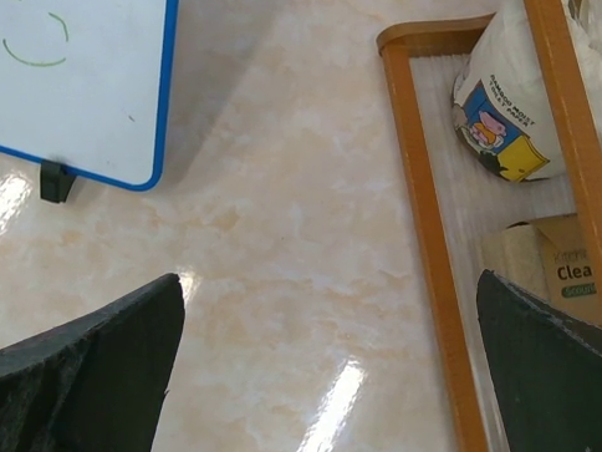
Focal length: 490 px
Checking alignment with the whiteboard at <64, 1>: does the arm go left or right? left
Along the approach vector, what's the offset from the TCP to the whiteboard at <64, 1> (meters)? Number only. 0.187
